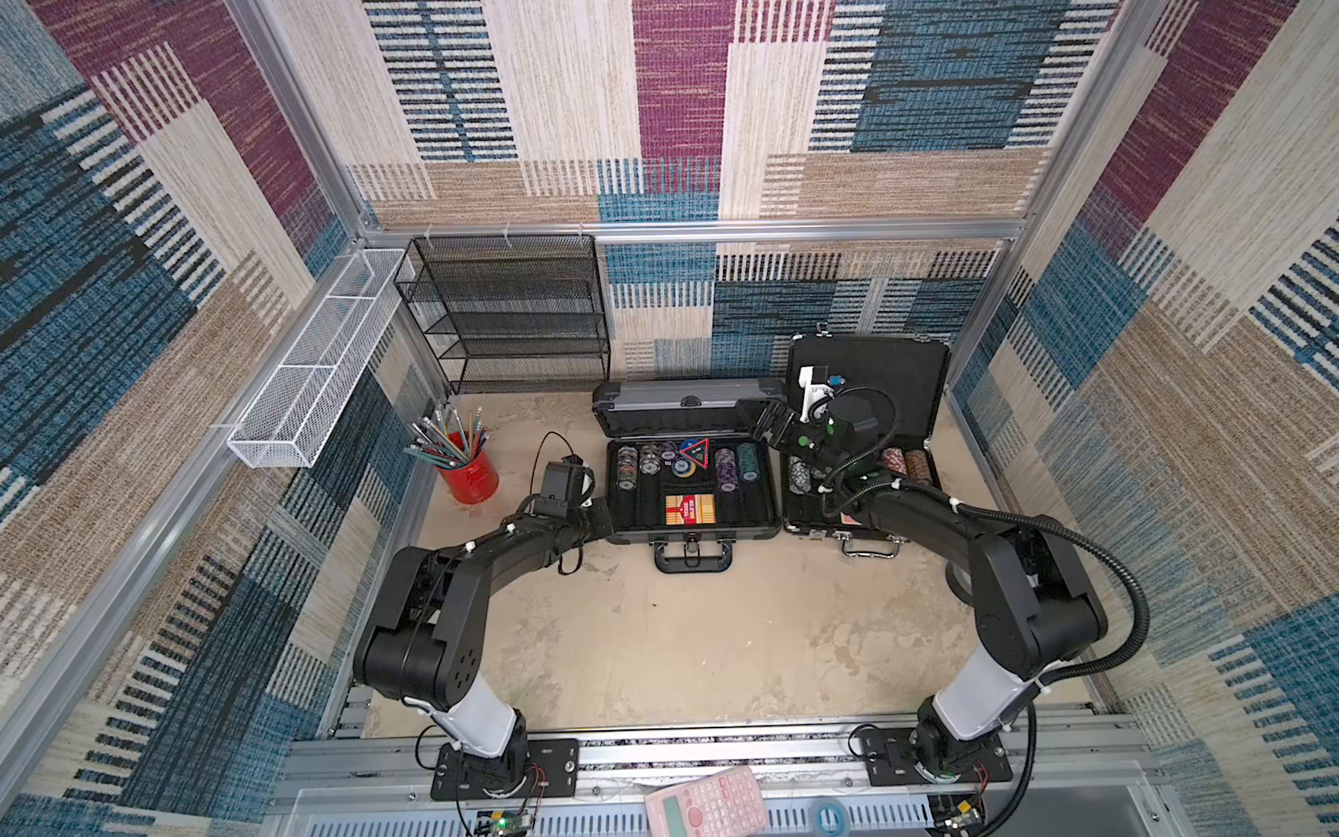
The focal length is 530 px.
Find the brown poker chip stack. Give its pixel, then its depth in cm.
(919, 476), 101.3 cm
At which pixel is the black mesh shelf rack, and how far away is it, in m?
(501, 314), 1.121 m
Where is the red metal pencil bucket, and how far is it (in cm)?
(475, 481), 97.9 cm
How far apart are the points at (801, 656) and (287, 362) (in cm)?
87.4
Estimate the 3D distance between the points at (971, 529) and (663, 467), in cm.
61.1
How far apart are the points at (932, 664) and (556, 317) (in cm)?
94.9
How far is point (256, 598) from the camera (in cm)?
71.7
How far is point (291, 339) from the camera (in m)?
0.756
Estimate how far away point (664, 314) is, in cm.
113.4
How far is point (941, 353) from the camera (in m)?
0.993
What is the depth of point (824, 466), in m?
0.767
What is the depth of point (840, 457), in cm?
72.3
